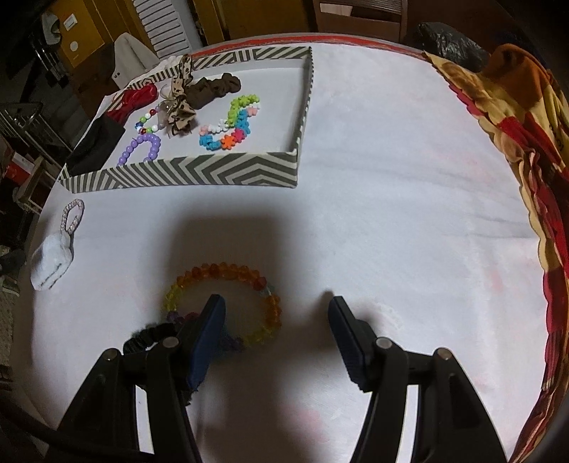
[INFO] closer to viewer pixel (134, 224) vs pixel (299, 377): Pixel (299, 377)
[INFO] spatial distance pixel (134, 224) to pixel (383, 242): 20.3cm
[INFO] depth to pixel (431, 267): 12.3cm
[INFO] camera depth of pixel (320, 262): 13.6cm
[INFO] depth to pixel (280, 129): 18.2cm
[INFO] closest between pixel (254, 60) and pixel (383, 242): Pixel (383, 242)
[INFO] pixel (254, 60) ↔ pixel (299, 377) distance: 36.2cm
